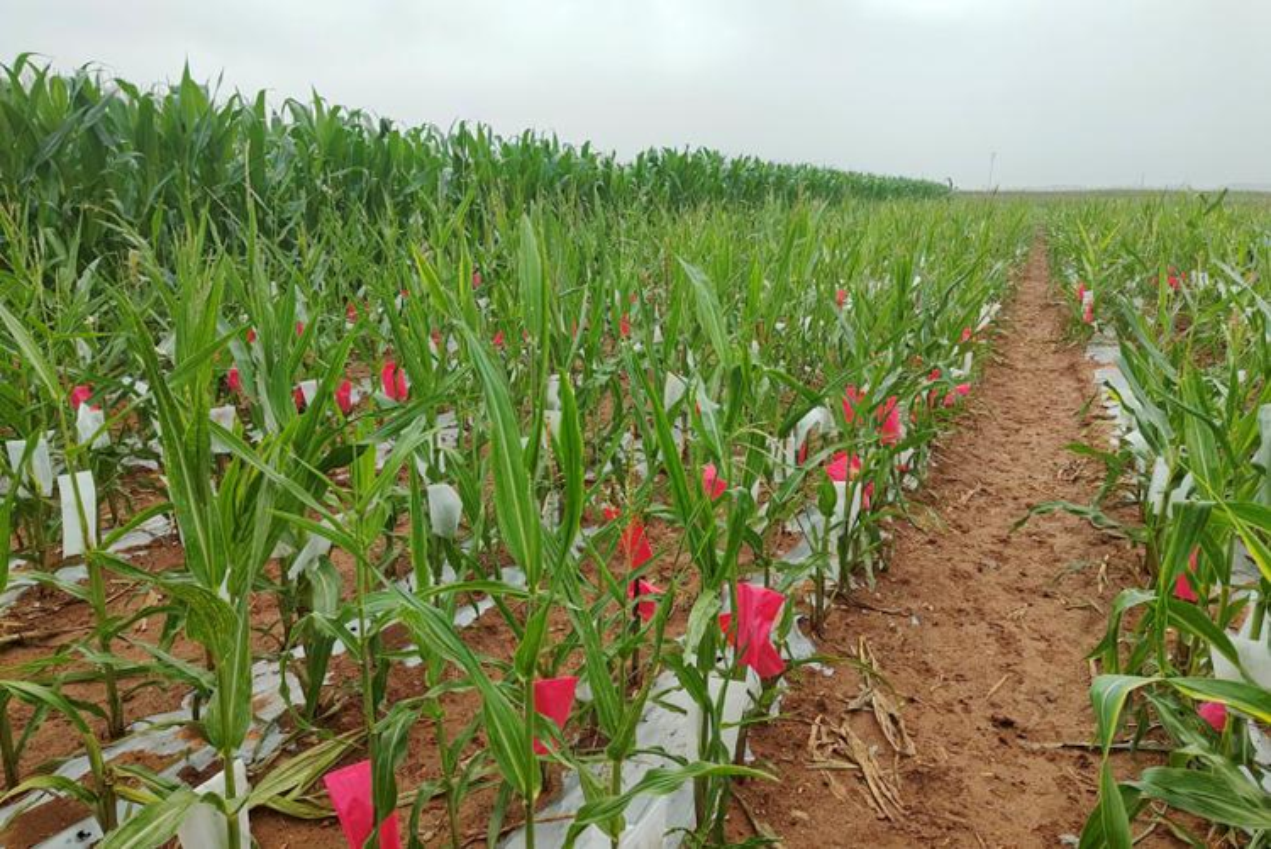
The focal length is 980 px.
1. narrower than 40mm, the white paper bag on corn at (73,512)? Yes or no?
No
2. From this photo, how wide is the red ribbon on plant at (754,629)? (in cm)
9.7cm
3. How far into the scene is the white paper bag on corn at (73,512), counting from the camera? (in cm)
188.6cm
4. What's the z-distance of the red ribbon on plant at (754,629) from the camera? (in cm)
183.2cm
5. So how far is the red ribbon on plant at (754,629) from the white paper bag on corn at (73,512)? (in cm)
131.8cm
